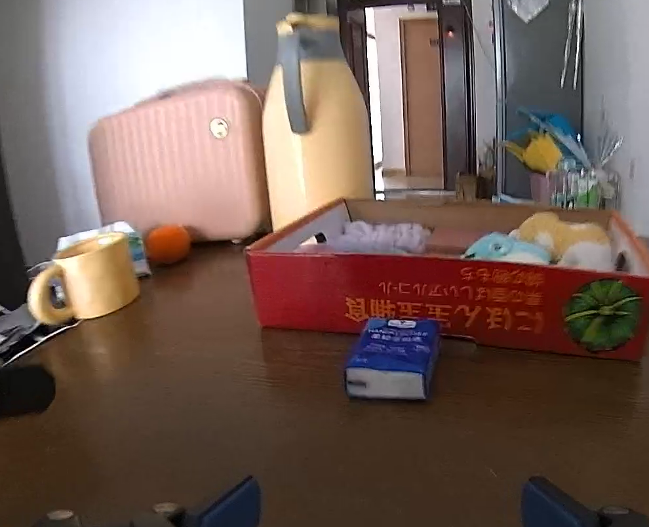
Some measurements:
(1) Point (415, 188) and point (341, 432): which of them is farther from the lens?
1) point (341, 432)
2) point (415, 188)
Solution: 2
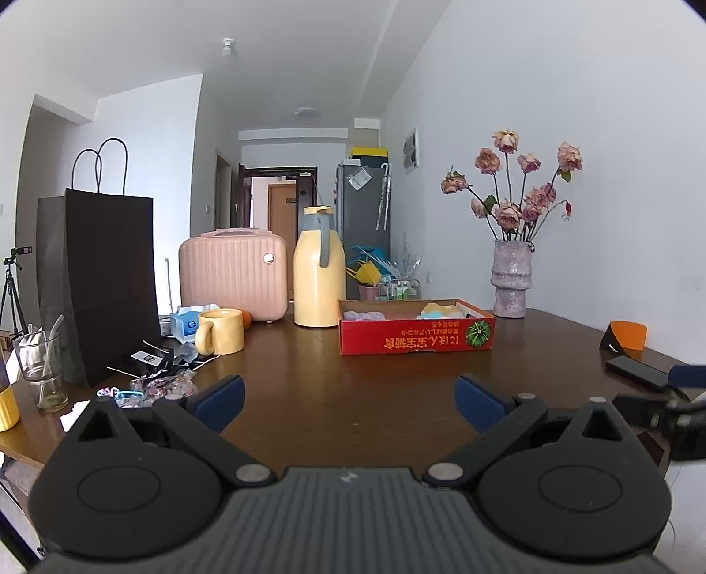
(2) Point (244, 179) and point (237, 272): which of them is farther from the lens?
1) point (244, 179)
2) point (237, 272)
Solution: 1
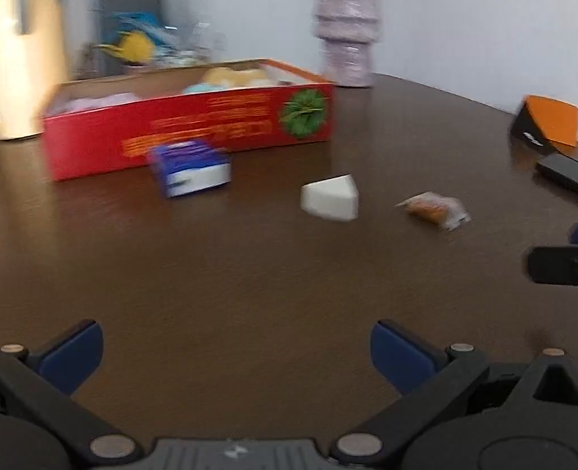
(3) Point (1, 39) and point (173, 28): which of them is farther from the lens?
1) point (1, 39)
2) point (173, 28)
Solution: 2
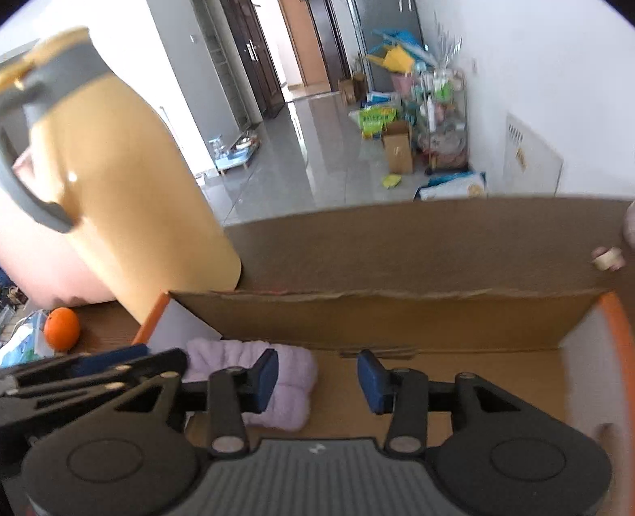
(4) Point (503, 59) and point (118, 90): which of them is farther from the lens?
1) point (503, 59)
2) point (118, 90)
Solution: 1
